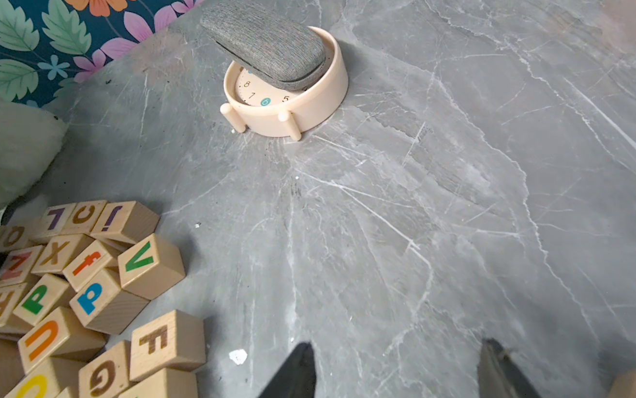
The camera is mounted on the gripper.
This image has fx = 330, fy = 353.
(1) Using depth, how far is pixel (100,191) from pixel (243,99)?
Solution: 17.6 centimeters
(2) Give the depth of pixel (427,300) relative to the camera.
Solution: 21.5 centimeters
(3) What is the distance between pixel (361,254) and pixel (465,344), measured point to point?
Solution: 9.2 centimeters
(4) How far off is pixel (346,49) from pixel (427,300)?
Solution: 29.3 centimeters
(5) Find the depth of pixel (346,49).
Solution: 38.6 centimeters
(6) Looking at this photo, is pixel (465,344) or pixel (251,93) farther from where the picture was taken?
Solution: pixel (251,93)
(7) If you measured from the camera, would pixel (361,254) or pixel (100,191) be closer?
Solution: pixel (361,254)
